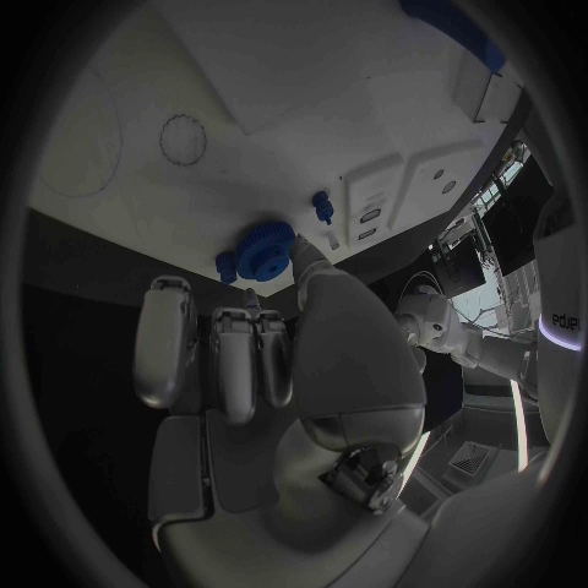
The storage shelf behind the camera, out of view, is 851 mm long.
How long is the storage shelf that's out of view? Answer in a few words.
851 mm
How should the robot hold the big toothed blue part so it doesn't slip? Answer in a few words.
Grip it firmly by opposite edges
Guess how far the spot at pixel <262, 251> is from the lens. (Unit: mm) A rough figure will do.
134
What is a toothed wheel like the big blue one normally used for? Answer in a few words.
Passing rotation between machine parts
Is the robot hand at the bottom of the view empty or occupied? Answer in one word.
Occupied
